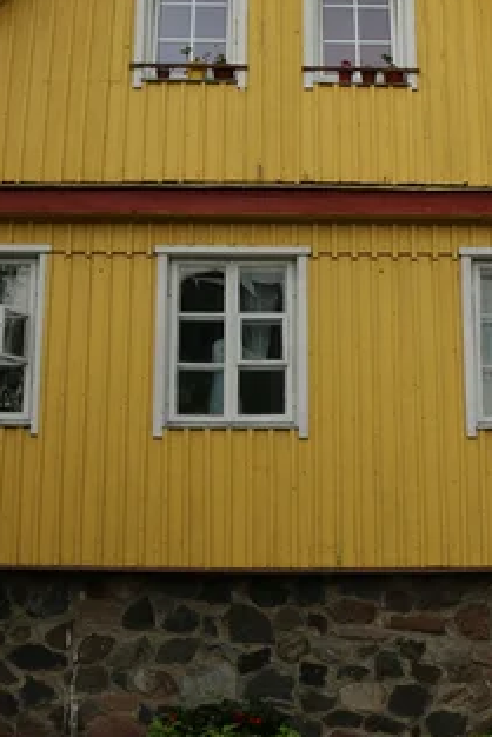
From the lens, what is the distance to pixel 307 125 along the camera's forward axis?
33.1 feet

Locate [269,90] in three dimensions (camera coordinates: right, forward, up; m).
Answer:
(0.20, 10.15, 2.45)

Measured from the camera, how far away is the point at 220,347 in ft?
32.5

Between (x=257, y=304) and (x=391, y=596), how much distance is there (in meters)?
2.62

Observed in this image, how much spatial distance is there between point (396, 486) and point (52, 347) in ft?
10.0

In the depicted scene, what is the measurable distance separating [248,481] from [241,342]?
115 centimetres

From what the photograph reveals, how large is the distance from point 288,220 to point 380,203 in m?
0.80

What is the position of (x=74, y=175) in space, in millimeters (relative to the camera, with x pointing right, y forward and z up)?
(-1477, 10007, 1655)

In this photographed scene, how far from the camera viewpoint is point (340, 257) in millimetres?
9908

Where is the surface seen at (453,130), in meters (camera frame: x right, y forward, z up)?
(1.82, 10.08, 2.08)

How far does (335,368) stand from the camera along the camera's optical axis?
978 centimetres

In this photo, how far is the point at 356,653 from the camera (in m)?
9.58

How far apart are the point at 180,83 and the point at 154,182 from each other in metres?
0.99

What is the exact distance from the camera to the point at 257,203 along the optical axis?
9.86m

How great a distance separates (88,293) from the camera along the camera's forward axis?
9937 millimetres

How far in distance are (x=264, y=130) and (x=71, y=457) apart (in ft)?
10.5

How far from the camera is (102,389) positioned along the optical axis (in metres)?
9.82

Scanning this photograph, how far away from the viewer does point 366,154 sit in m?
10.0
